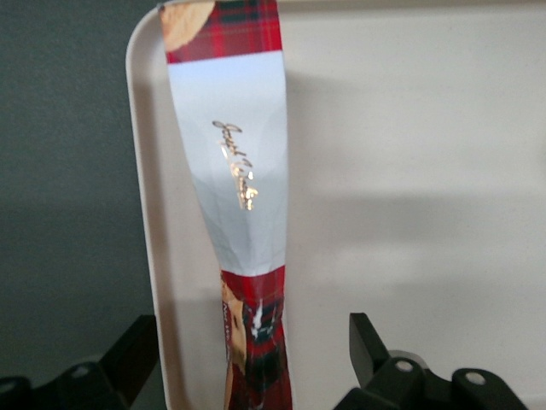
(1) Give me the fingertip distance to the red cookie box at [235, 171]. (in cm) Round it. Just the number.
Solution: 9
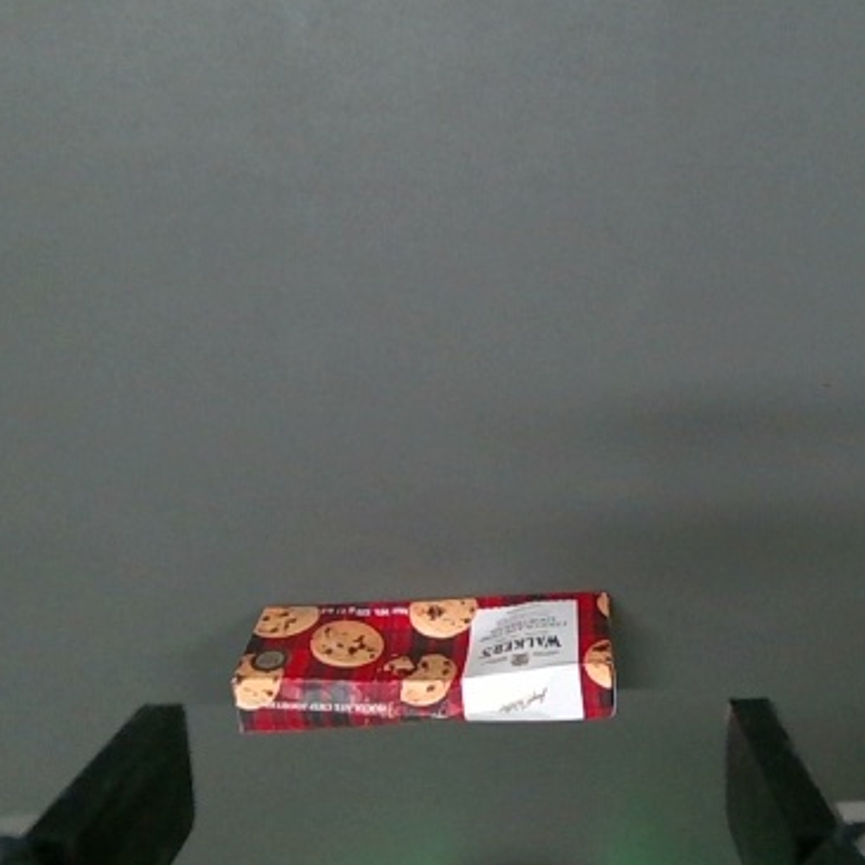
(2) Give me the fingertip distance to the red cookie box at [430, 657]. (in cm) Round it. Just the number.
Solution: 44
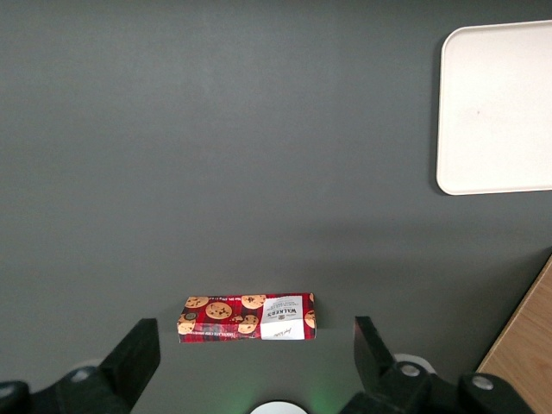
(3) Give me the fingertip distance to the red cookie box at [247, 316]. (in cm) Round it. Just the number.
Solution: 45
